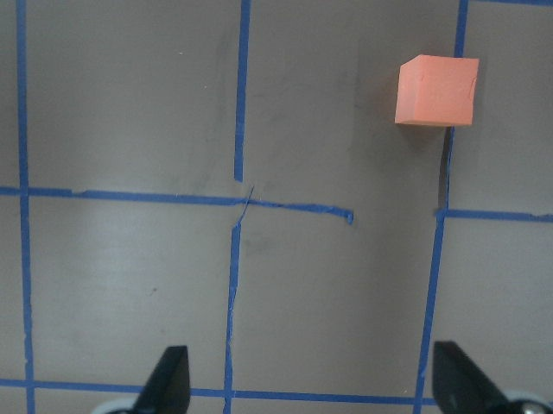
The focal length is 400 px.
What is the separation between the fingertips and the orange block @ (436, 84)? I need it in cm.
approx. 32.3 centimeters

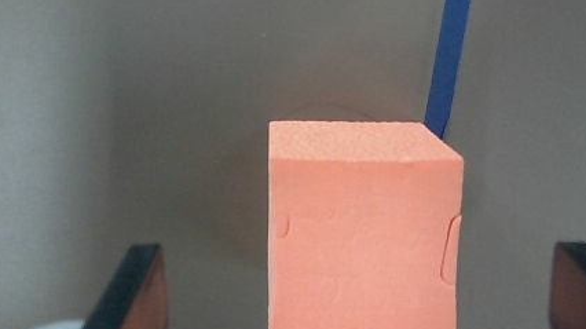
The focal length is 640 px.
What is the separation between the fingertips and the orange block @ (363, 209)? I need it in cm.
approx. 3.8 centimeters

